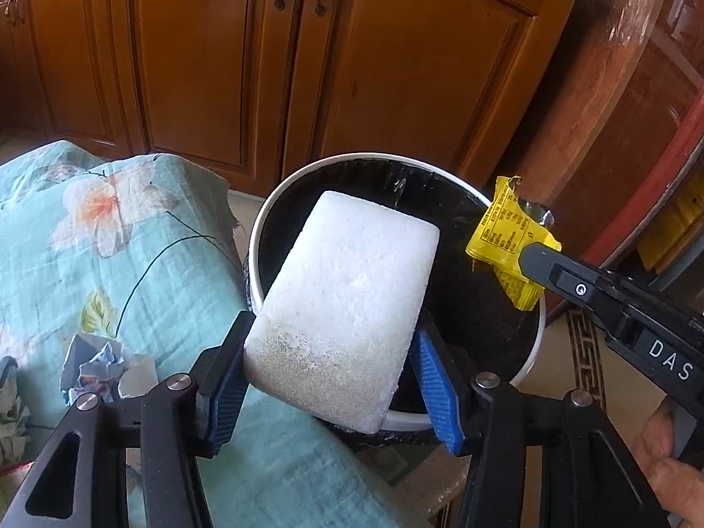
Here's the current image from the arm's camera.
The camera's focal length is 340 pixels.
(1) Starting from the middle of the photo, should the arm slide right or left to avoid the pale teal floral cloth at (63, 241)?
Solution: Right.
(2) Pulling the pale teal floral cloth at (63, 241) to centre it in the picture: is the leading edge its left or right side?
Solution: Right.
